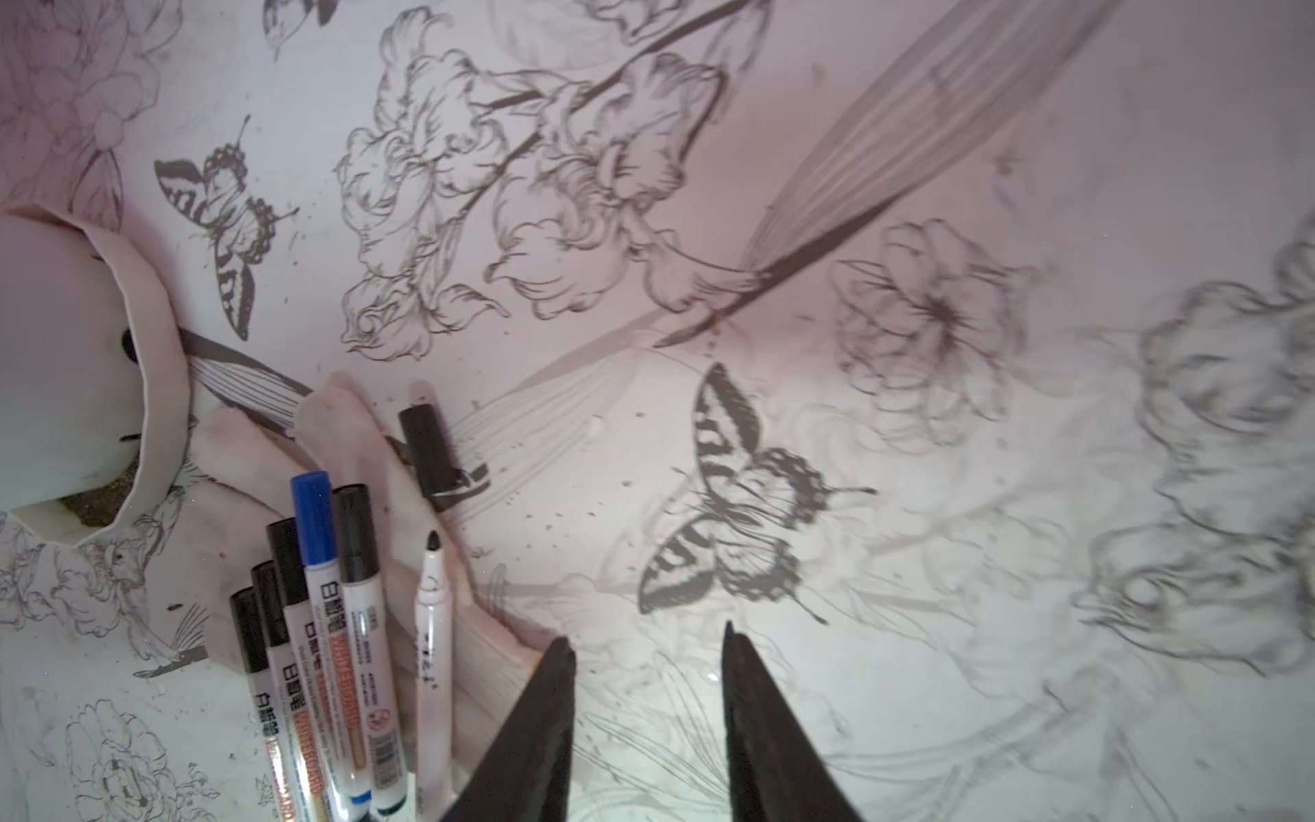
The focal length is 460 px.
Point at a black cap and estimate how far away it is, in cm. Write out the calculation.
Pixel: (353, 523)
Edge pixels: (348, 485), (361, 581)
Size in pixels = √((361 - 348)² + (581 - 485)²) = 97 px
True size ≈ 3.5 cm
Distance = focal length · true size / size in pixels = 460 · 3.5 / 97 = 16.6 cm
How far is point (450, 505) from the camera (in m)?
0.196
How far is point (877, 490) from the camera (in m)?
0.149
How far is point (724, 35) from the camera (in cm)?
15.2
